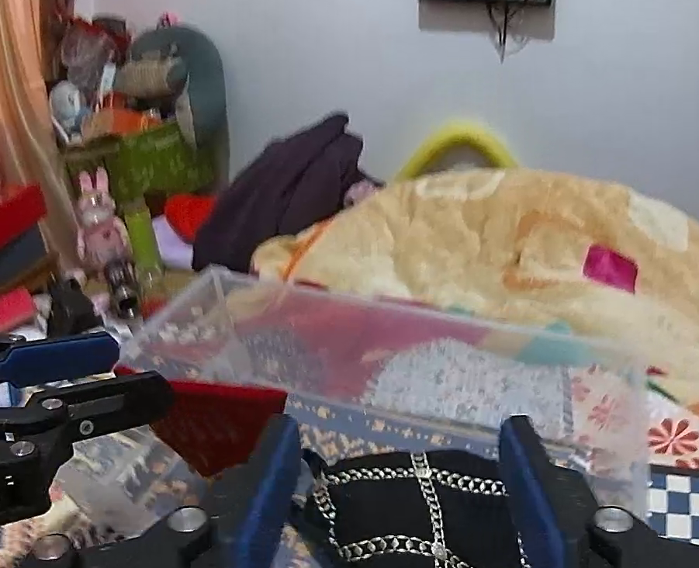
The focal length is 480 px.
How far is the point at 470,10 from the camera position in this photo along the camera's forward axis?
49.03 inches

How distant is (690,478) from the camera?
7.98 inches

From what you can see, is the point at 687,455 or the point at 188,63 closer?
the point at 687,455

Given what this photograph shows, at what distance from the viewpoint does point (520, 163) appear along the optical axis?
142.1 centimetres

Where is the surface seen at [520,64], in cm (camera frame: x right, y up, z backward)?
(49.7, 66.7, -127.0)

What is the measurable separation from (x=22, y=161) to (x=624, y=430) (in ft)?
6.348

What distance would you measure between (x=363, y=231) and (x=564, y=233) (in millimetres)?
318

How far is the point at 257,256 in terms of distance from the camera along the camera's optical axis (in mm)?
761

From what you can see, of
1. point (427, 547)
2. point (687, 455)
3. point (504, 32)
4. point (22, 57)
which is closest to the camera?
point (427, 547)

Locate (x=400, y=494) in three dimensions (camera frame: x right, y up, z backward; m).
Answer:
(0.020, -0.089, -0.188)

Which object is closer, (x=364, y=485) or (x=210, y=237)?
(x=364, y=485)

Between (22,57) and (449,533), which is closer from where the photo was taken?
(449,533)

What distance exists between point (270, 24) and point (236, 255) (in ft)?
3.585

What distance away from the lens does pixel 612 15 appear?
1.075 metres

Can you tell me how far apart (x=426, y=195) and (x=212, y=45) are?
1231mm

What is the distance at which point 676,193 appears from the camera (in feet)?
4.056

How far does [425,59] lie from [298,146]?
0.675 m

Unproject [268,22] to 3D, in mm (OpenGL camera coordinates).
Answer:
(-304, 922, -1505)

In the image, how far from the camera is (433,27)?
131.9 centimetres

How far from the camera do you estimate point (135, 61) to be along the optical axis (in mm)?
1597

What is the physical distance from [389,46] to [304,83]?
335mm

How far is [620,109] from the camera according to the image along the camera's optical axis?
47.37 inches

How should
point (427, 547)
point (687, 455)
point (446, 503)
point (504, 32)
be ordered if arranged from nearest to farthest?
point (427, 547), point (446, 503), point (687, 455), point (504, 32)
